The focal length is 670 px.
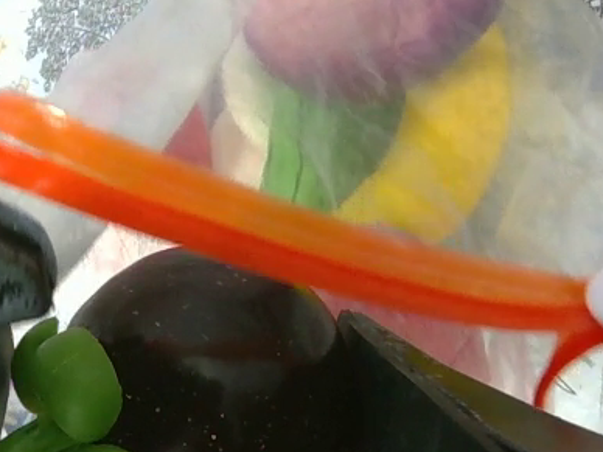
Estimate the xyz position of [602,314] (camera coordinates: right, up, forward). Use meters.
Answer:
(0.053, -0.016, 0.131)

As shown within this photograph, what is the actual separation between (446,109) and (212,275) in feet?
0.465

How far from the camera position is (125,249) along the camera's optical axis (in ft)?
1.162

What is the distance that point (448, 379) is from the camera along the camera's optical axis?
4.24 inches

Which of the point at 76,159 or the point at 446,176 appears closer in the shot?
the point at 76,159

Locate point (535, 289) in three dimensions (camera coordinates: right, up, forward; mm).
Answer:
(41, -12, 129)

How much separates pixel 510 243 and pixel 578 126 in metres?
0.042

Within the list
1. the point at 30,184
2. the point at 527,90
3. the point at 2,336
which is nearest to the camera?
the point at 30,184

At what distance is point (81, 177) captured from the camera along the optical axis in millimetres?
95

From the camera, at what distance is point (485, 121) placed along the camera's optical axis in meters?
0.236

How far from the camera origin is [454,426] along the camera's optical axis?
88 millimetres

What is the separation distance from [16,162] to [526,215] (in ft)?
0.596

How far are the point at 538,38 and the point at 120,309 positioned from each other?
0.584 ft

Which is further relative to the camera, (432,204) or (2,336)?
(432,204)

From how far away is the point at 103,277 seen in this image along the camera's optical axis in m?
0.361

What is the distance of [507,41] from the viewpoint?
236 millimetres

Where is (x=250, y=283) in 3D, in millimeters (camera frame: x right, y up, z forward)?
(-9, -10, 120)

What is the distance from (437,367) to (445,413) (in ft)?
0.067

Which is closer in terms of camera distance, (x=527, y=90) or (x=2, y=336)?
(x=2, y=336)

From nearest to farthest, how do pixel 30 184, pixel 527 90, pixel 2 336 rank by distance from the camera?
pixel 30 184 < pixel 2 336 < pixel 527 90

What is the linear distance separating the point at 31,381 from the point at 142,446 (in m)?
0.023

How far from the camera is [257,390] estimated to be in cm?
10.9

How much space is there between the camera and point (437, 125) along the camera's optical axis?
23.8 centimetres
